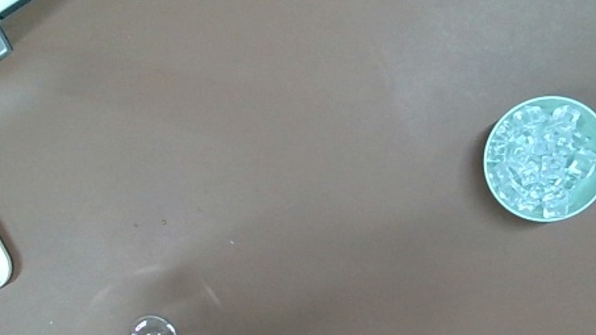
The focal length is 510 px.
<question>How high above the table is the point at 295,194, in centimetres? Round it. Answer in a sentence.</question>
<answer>Its height is 0 centimetres.</answer>
